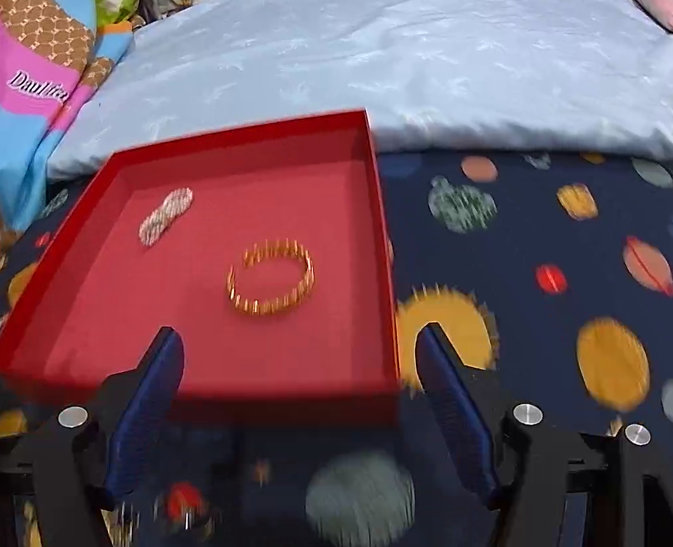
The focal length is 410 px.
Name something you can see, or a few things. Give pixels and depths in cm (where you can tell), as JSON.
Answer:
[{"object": "silver beaded bracelet", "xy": [166, 216]}, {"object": "gold bangle", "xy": [270, 279]}, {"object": "dark planet-print bedsheet", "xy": [563, 262], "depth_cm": 24.6}, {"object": "pale blue pillow", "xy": [431, 50], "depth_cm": 43.4}]

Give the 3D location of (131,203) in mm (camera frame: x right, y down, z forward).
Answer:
(-195, -64, 353)

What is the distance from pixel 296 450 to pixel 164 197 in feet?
0.876

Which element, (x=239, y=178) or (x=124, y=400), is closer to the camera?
(x=124, y=400)

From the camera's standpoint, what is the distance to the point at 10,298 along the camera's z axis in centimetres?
28.9

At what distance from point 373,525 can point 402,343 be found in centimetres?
10.0

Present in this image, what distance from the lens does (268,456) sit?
0.189 meters

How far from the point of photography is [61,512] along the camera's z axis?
0.047 meters

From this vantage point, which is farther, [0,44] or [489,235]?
[0,44]

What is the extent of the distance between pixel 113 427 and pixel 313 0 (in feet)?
2.807

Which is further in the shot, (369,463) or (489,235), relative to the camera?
(489,235)

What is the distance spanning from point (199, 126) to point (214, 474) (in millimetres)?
319

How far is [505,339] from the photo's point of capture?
0.216 meters

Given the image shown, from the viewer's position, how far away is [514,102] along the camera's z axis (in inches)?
13.05

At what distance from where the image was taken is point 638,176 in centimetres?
29.6

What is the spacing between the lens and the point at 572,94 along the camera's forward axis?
1.107 feet

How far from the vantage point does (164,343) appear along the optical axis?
0.102 meters

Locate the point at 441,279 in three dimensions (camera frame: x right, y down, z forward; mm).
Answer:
(66, 4, 252)
